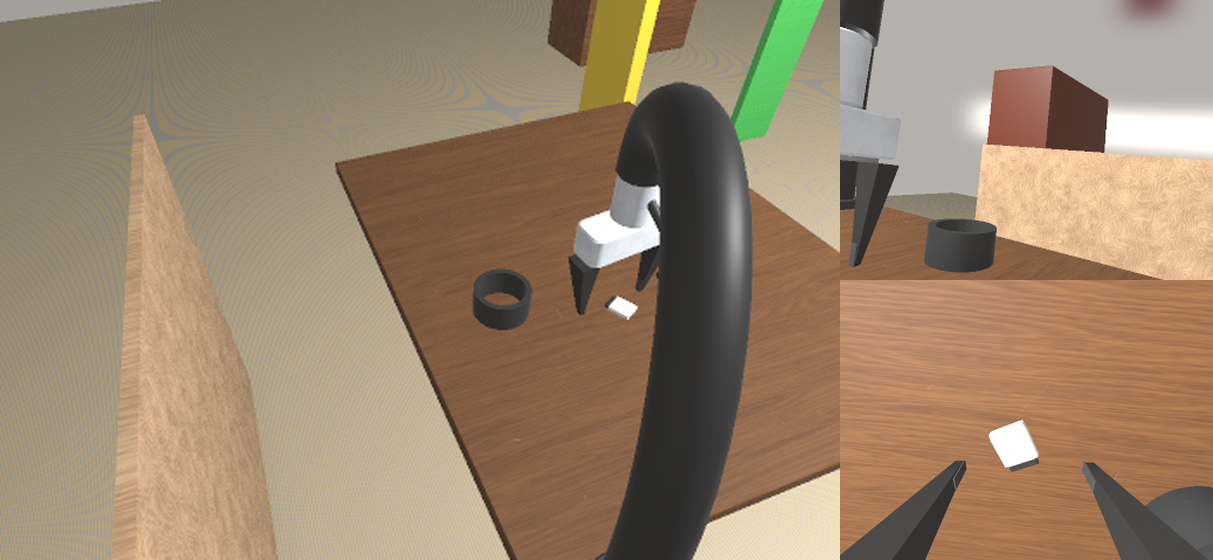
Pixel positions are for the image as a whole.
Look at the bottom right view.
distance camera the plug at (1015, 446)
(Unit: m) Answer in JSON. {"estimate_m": 0.145}
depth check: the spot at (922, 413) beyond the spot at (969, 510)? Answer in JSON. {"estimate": false}
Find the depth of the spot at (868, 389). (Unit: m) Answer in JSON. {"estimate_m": 0.141}
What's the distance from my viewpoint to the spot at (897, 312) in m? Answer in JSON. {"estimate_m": 0.120}
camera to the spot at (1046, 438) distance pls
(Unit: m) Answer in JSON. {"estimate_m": 0.152}
